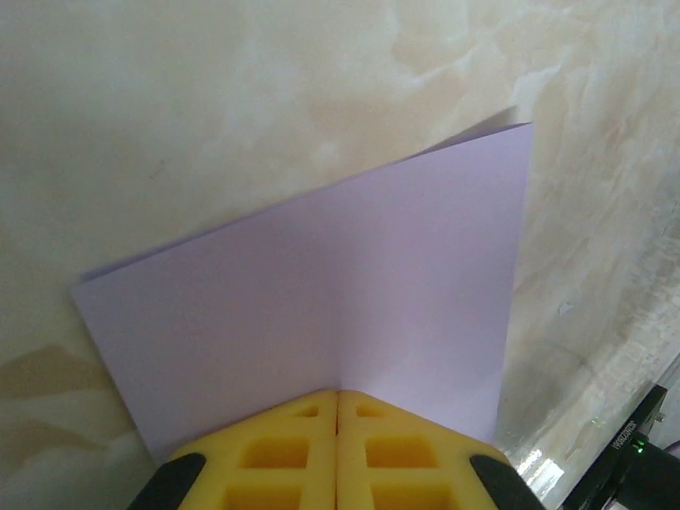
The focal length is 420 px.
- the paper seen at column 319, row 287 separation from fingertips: 3.2 centimetres.
